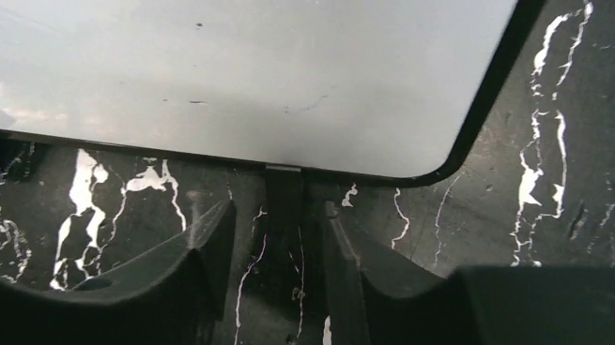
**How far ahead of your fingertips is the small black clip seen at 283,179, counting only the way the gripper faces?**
~1.4 cm

